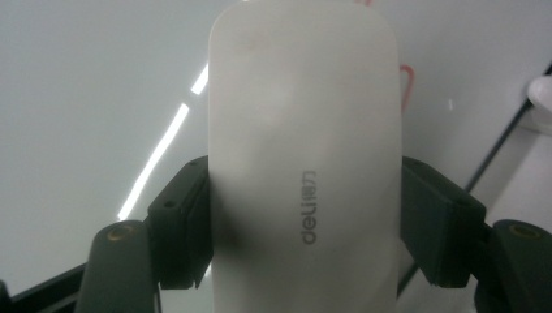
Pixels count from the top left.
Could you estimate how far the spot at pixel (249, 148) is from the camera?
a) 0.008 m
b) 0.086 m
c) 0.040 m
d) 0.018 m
b
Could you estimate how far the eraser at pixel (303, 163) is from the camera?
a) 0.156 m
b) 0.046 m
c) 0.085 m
c
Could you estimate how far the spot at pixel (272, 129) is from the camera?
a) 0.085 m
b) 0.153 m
a
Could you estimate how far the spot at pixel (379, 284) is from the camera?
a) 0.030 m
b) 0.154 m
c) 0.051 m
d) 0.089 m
d
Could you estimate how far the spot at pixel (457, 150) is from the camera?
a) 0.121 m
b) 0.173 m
a
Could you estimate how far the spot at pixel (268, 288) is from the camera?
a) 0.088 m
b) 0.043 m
a
